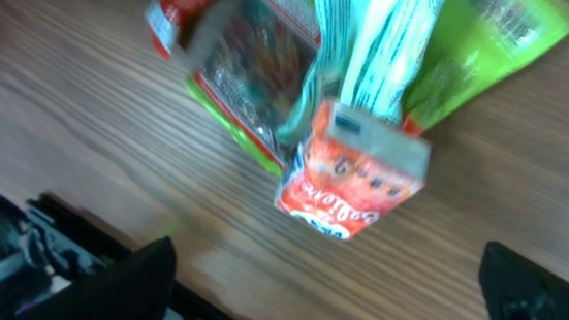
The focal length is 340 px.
Along the gripper's pointing direction, would the green packet near x=506, y=19 lie beyond a 40 mm advance? Return a boolean.

true

Along the gripper's pointing direction, would the orange-and-white snack packet near x=356, y=171 lie beyond a 100 mm advance? Return a boolean.

false

How far left or right should I steer the arm to line up with the orange-and-white snack packet near x=356, y=171? Roughly is fine.

Estimate: 12 mm right.

left or right of the jaws: the green packet near x=506, y=19

For the green packet near x=506, y=19, it's right.

